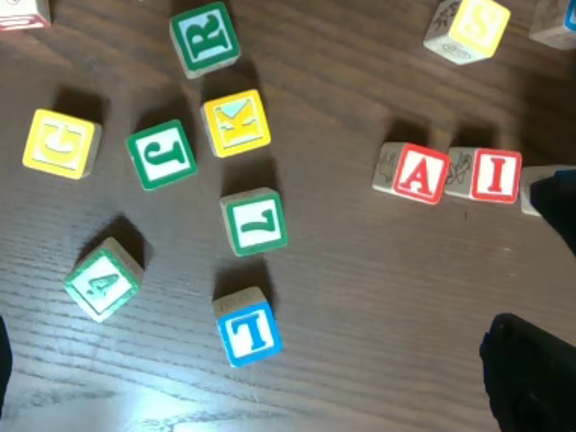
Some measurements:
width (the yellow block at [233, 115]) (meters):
0.031
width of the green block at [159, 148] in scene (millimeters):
29
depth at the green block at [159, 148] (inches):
10.0
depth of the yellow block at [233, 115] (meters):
0.258
